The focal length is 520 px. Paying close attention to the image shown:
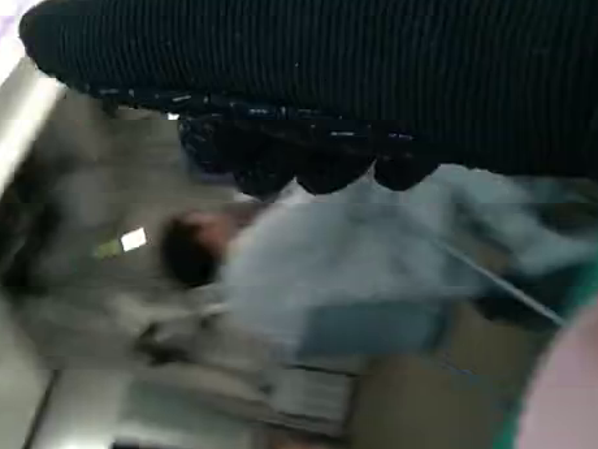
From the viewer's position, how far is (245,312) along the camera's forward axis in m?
1.336

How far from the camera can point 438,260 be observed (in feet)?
4.411

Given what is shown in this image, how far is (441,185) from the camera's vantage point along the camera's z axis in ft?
4.834

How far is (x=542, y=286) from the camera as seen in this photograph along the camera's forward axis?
1400 millimetres

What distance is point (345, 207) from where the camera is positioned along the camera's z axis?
134.2cm

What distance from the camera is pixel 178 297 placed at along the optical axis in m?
4.367

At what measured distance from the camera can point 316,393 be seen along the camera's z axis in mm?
3615

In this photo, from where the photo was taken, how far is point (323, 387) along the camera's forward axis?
361.9cm
